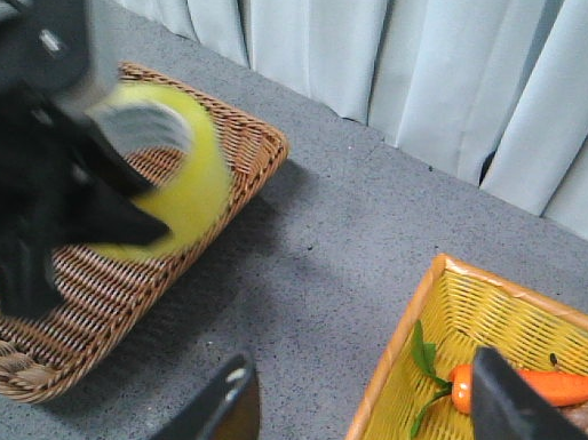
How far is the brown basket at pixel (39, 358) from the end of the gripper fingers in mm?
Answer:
Approx. 439mm
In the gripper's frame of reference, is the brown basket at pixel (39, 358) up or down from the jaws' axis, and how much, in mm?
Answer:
Down by 184mm
